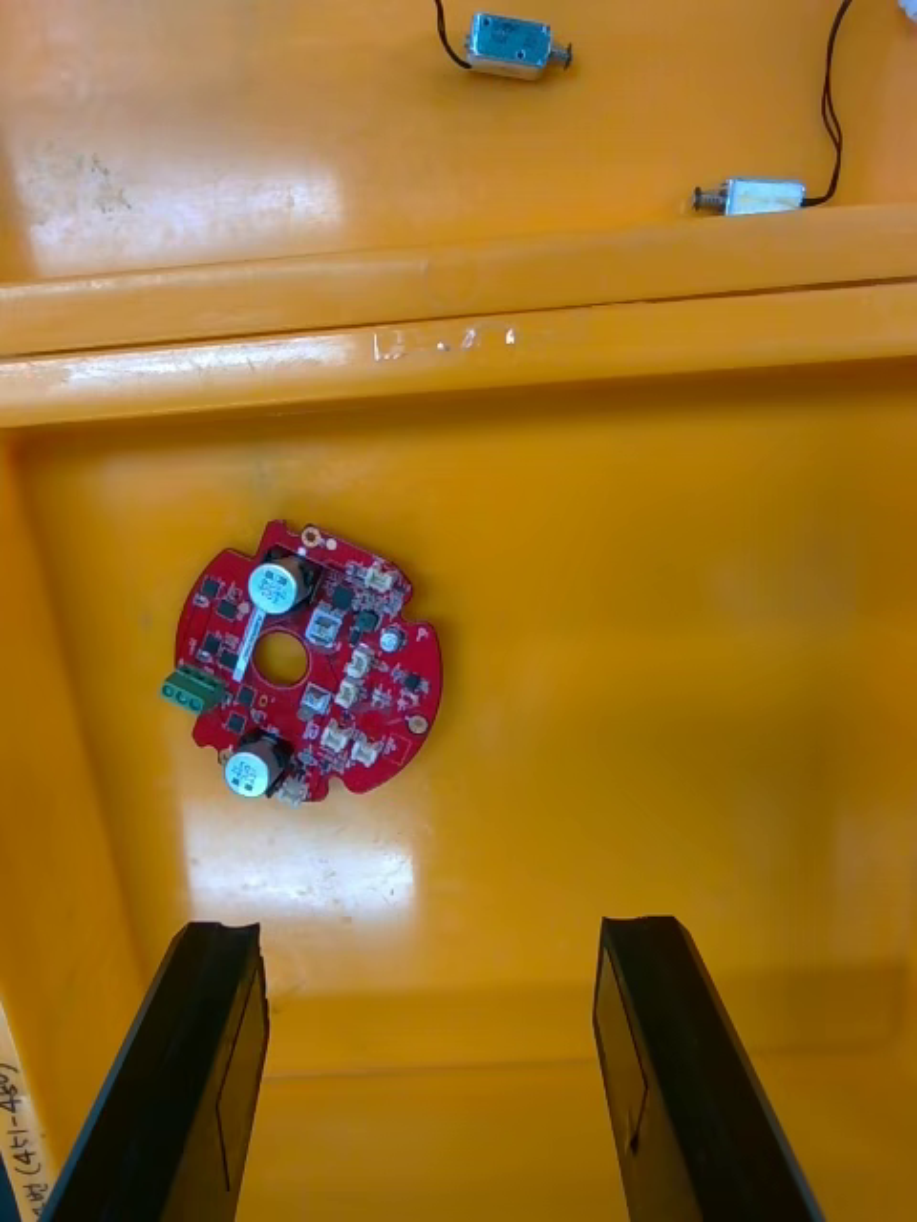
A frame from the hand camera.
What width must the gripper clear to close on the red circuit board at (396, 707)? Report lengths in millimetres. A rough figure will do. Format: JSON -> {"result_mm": 90}
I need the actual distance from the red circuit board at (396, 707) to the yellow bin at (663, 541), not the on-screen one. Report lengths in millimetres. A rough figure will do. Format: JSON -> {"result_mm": 101}
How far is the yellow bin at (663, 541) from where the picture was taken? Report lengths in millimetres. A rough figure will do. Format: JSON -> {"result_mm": 240}
